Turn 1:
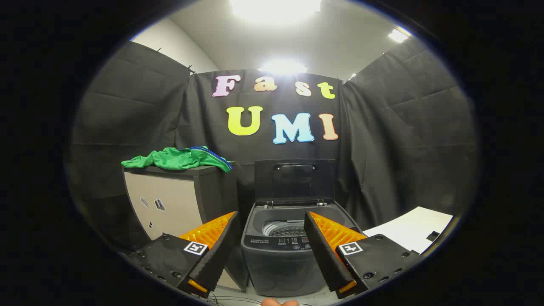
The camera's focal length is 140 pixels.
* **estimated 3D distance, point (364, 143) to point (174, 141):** 1.63 m
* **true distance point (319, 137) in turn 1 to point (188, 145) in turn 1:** 1.16 m
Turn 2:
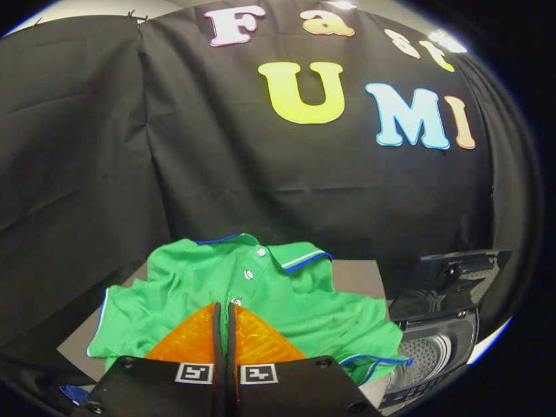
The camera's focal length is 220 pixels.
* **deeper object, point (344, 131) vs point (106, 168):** point (344, 131)
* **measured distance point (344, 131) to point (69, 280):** 1.16 m
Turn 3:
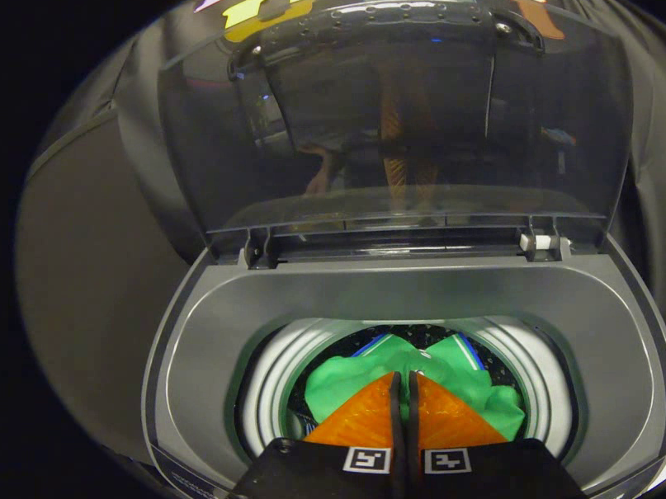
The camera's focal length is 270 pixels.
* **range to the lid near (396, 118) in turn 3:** 0.14 m
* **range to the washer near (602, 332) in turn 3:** 0.11 m
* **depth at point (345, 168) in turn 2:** 0.81 m
